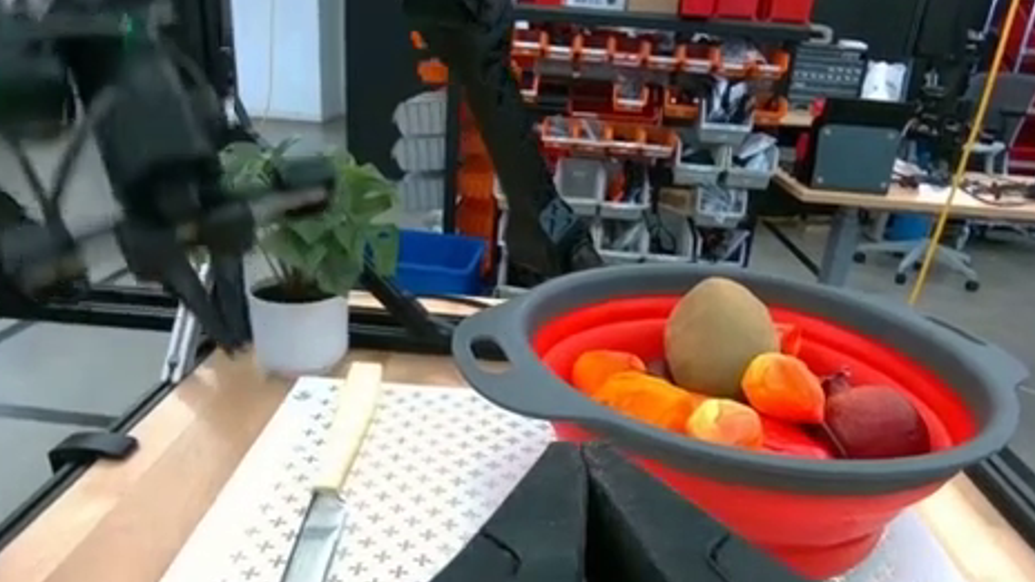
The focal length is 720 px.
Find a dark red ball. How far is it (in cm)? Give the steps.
Location: (875, 415)
Edge pixels: (824, 416), (929, 416)
Size in pixels = 929 - 824 = 105 px
Actual size ~ 4.2 cm
Depth = focal length * actual size / size in pixels = 720 * 4.2 / 105 = 28.8 cm
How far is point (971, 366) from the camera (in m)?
0.292
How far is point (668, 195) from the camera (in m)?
2.427
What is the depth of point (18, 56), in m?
0.360
